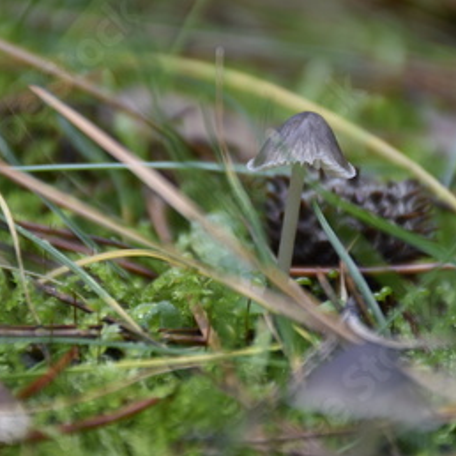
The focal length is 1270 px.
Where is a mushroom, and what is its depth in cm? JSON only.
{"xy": [299, 156], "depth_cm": 30.4}
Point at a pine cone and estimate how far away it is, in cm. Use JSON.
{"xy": [347, 227], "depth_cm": 35.0}
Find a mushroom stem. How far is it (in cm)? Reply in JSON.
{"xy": [290, 218], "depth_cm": 31.6}
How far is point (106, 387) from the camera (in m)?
0.285
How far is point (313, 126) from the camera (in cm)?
30.9
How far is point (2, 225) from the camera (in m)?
0.335
